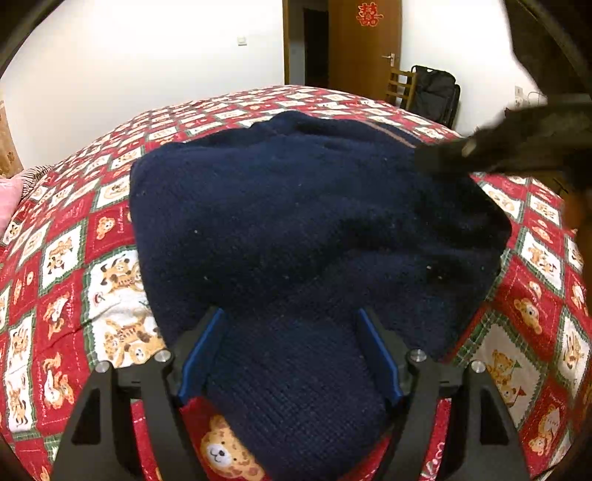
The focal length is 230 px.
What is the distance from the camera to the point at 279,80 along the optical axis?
6.181ft

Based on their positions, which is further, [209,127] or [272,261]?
[209,127]

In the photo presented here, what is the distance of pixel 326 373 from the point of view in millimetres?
92

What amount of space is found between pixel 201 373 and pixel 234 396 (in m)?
0.025

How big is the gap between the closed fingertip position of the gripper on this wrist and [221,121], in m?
0.533

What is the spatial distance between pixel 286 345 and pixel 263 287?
34 mm

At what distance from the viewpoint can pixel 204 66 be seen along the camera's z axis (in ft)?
4.576

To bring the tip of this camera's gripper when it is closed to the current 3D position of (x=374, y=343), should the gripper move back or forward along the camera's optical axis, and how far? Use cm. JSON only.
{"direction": "back", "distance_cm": 4.8}

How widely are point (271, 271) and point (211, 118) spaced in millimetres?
587

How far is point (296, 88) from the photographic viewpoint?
0.856 meters

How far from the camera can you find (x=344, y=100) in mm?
655

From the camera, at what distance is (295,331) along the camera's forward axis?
110mm

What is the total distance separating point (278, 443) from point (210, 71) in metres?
2.306

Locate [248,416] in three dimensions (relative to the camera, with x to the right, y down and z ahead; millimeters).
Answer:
(-18, 74, 81)

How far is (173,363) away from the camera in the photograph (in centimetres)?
6.5

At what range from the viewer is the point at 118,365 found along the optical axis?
107 mm

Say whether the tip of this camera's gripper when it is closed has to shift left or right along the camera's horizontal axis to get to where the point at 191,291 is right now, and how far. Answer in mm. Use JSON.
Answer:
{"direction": "left", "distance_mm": 56}

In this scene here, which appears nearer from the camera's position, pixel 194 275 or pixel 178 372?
pixel 178 372

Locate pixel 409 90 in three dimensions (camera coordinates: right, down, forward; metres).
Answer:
(1.177, -1.575, 1.568)

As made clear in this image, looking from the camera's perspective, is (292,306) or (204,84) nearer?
(292,306)

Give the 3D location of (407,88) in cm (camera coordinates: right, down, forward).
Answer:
(118.7, -164.5, 160.5)

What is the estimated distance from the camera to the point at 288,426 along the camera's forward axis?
0.076 meters

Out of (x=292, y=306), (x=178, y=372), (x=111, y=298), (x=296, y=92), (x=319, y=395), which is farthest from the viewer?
(x=296, y=92)

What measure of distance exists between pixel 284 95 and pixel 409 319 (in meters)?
0.885

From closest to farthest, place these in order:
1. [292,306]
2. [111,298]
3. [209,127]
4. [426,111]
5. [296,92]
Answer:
[292,306] < [111,298] < [209,127] < [296,92] < [426,111]

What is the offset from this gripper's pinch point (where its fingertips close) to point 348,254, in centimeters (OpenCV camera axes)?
(3.6, -3.3, 0.4)

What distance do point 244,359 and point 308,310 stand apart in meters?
0.042
